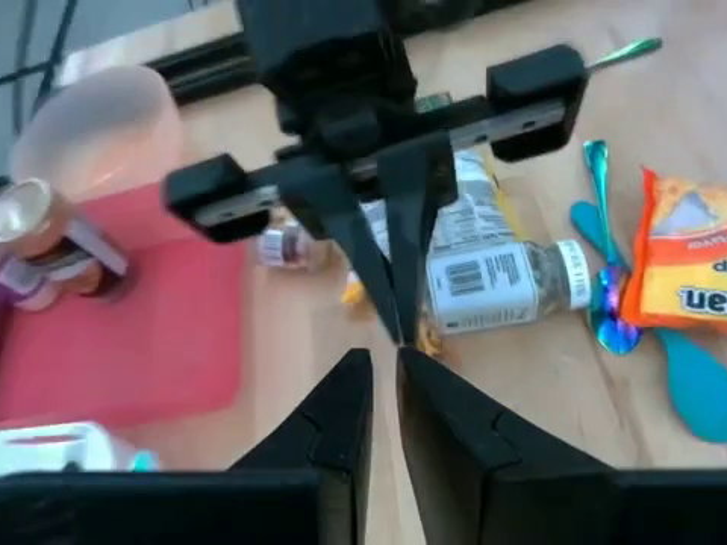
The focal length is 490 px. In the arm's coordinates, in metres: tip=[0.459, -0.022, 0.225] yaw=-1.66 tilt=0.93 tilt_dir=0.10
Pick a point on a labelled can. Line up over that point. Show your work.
Labelled can: at (31, 221)
Spot straight below the gripper: (446, 502)
Gap right in the image ≈ -0.265 m
Gap up in the image ≈ 0.181 m
Image right, in the arm's axes = (cos(yaw), sin(yaw)) = (cos(-1.66), sin(-1.66)) = (-0.089, -0.996)
Image up, in the arm's axes = (-sin(yaw), cos(yaw)) = (0.996, -0.089)
Move = gap right × image right + gap up × image up = -0.265 × (-0.089, -0.996) + 0.181 × (0.996, -0.089) = (0.204, 0.248) m
Goal = tip + move = (0.459, -0.022) + (0.204, 0.248) = (0.663, 0.226) m
Distance to move = √(0.204² + 0.248²) = 0.321 m
Lined up before the move (within 0.02 m)? 0.321 ≥ 0.02, so no
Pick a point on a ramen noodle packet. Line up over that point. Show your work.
Ramen noodle packet: at (724, 239)
Spot straight below the gripper: (446, 502)
Gap right in the image ≈ 0.184 m
Gap up in the image ≈ 0.131 m
Image right, in the arm's axes = (cos(yaw), sin(yaw)) = (cos(-1.66), sin(-1.66)) = (-0.089, -0.996)
Image up, in the arm's axes = (-sin(yaw), cos(yaw)) = (0.996, -0.089)
Move = gap right × image right + gap up × image up = 0.184 × (-0.089, -0.996) + 0.131 × (0.996, -0.089) = (0.114, -0.195) m
Goal = tip + move = (0.459, -0.022) + (0.114, -0.195) = (0.573, -0.217) m
Distance to move = √(0.114² + (-0.195)²) = 0.226 m
Lined up before the move (within 0.02 m)? 0.226 ≥ 0.02, so no
